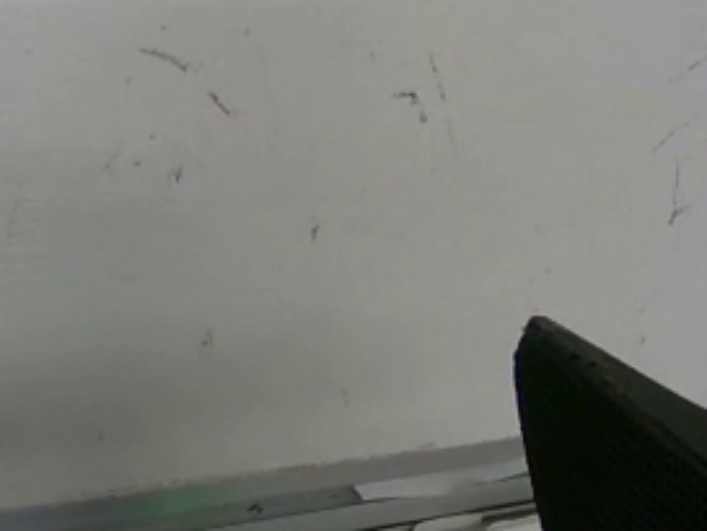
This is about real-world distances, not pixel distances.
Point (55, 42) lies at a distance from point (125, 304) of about 3.3 inches.
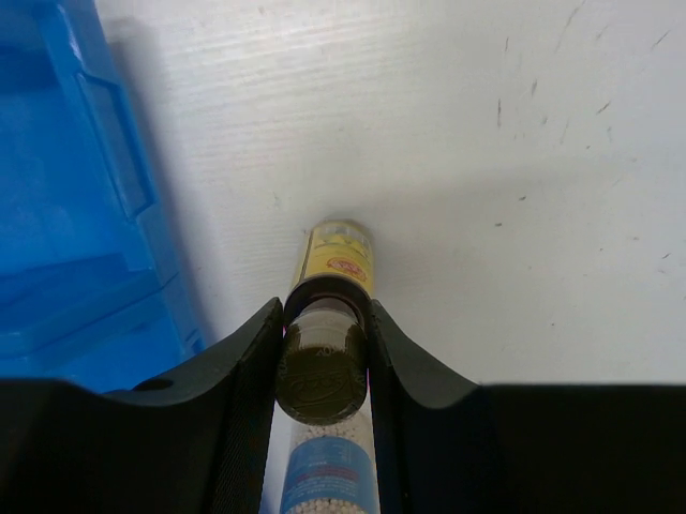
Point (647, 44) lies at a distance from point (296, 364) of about 10.9 inches.
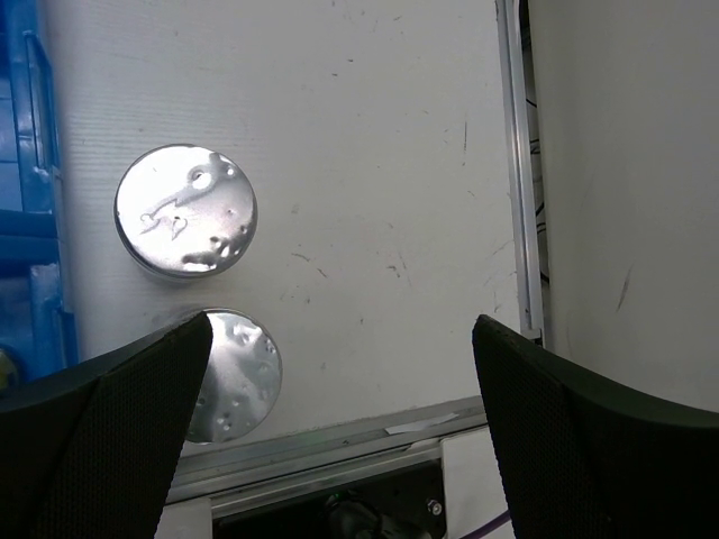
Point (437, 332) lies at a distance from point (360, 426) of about 4.3 inches.
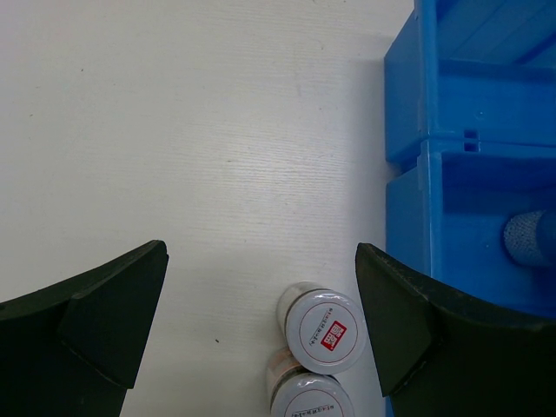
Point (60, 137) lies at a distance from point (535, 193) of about 20.5 inches.
